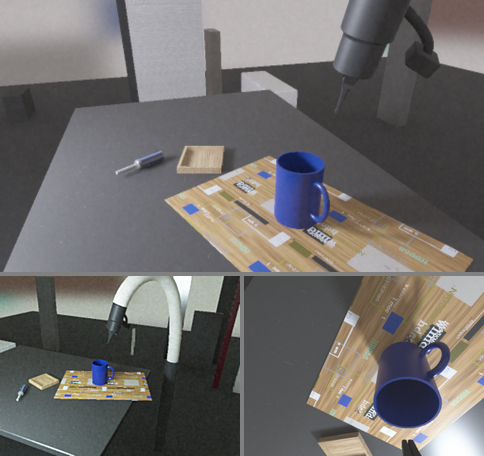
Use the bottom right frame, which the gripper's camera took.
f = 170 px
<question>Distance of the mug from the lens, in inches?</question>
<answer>11.5</answer>
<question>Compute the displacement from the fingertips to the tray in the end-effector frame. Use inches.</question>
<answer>left: 3.2, then down: 9.7, then forward: 11.0</answer>
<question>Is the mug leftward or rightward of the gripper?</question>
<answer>right</answer>
